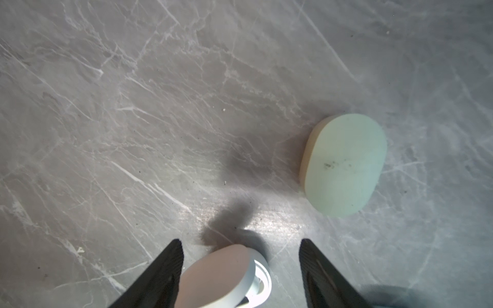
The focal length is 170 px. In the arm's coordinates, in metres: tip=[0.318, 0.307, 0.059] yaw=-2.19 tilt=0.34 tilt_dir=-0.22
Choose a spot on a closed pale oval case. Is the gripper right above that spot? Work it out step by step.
Closed pale oval case: pixel (344, 163)
Going straight down, the gripper lands at: (246, 207)
Gap right in the picture ≈ 0.058 m
Gap up in the picture ≈ 0.040 m
Picture right, in the arm's axes = (cos(yaw), sin(yaw)) = (cos(-2.19), sin(-2.19)) = (-0.580, -0.814)
Picture up, in the arm's axes = (-sin(yaw), cos(yaw)) = (0.814, -0.580)
Move = gap right × picture right + gap up × picture up = 0.058 × (-0.580, -0.814) + 0.040 × (0.814, -0.580) = (-0.001, -0.070) m
New position = tip + move = (0.318, 0.307) + (-0.001, -0.070) = (0.317, 0.237) m
Distance to move = √((-0.001)² + (-0.070)²) = 0.070 m
Lined up (within 0.02 m)? 0.070 ≥ 0.02, so no
